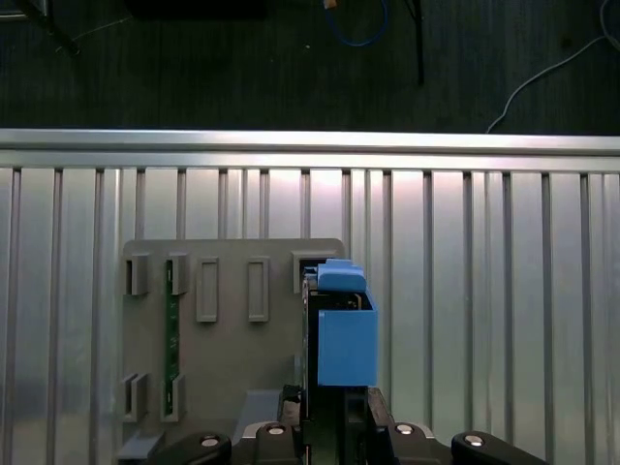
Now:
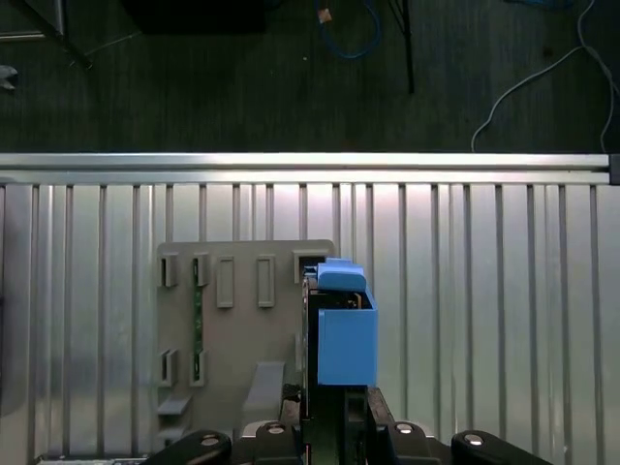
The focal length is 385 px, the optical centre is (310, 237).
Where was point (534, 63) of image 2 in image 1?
[552, 54]
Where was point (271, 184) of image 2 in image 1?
[266, 169]
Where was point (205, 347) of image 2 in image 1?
[182, 371]
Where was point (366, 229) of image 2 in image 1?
[383, 226]
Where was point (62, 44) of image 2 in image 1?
[46, 26]
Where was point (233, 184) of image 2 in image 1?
[220, 169]
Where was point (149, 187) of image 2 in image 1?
[116, 171]
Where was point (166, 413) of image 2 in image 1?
[128, 457]
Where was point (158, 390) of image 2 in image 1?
[122, 424]
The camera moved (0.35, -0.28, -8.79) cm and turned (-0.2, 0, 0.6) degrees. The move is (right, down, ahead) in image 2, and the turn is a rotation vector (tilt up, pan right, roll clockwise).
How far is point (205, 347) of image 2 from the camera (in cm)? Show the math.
Match in image 1: (182, 371)
Lens distortion: small
Corrected for the turn = (182, 371) rotated by (0.2, 0, -0.6) degrees = (184, 371)
Disparity in y = 371 - 347 = 24 px
Pixels from centre = 371 - 237 = 134 px
Depth = (focal length · move down - pixels from centre · move ahead) / disparity = (385 · (-0.28) - 134 · (-8.79)) / 24 = (-107.8 - (-1177.86)) / 24 = 1070.06 / 24 = 44.6 cm
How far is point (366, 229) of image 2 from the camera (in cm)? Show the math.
Match in image 1: (383, 226)
Lens distortion: small
Corrected for the turn = (383, 226) rotated by (0.2, 0, -0.6) degrees = (383, 224)
Disparity in x = 383 - 366 = 17 px
Pixels from centre = 383 - 310 = 73 px
Depth = (focal length · move right - pixels from centre · move ahead) / disparity = (385 · 0.35 - 73 · (-8.79)) / 17 = (134.75 - (-641.67)) / 17 = 776.42 / 17 = 45.7 cm
